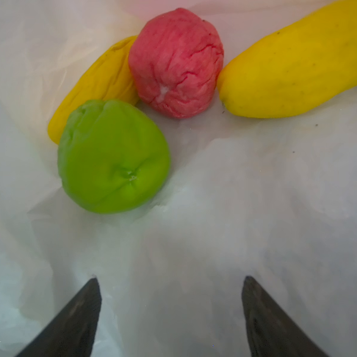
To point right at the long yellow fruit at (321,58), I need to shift 4 in right and 4 in up.
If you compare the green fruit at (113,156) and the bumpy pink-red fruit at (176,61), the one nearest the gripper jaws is the green fruit.
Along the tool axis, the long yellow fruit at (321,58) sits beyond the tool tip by 3 in.
